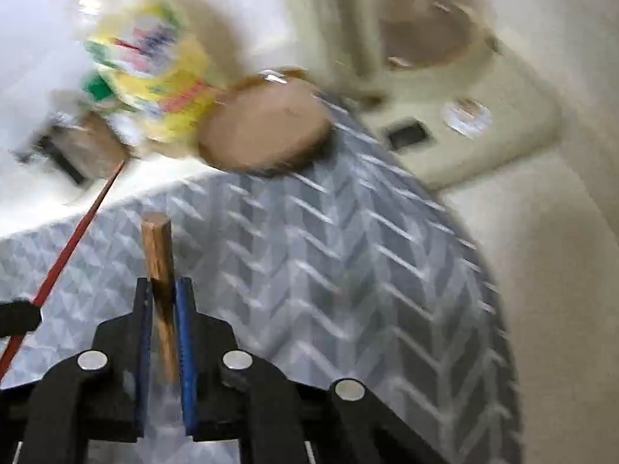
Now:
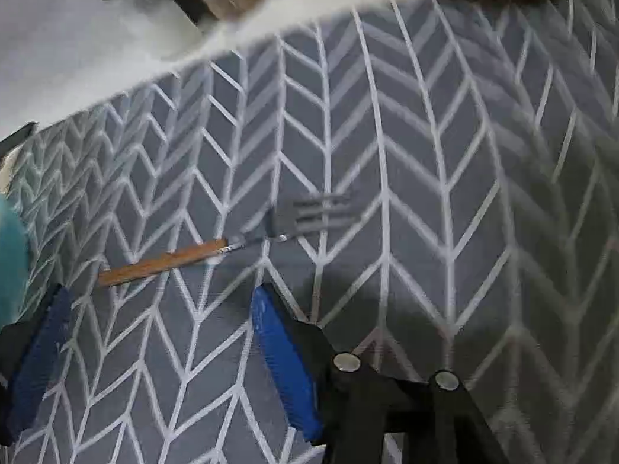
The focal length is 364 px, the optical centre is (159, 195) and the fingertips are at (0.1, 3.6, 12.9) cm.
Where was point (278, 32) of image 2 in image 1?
[137, 195]
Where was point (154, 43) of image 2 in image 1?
[55, 193]
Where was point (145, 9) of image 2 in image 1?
[47, 173]
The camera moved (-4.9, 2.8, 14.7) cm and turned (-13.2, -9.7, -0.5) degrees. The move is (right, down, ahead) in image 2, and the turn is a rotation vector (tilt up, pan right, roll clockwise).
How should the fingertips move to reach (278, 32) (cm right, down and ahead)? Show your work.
In image 1: (137, 195)
Lens distortion: too large to triangulate
Depth ≈ 21.6 cm
Right of the camera ≈ 7.9 cm
Down from the camera ≈ -10.9 cm
Offset = (right, down, depth) - fingertips = (7.9, -10.9, 21.6) - (0.1, 3.6, 12.9) = (7.8, -14.5, 8.7) cm
Between the fingers? no
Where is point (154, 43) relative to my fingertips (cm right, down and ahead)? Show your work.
In image 1: (55, 193)
Lens distortion: too large to triangulate
Depth ≈ 29.7 cm
Right of the camera ≈ -0.4 cm
Down from the camera ≈ -13.2 cm
Offset = (right, down, depth) - fingertips = (-0.4, -13.2, 29.7) - (0.1, 3.6, 12.9) = (-0.5, -16.8, 16.8) cm
Between the fingers? no
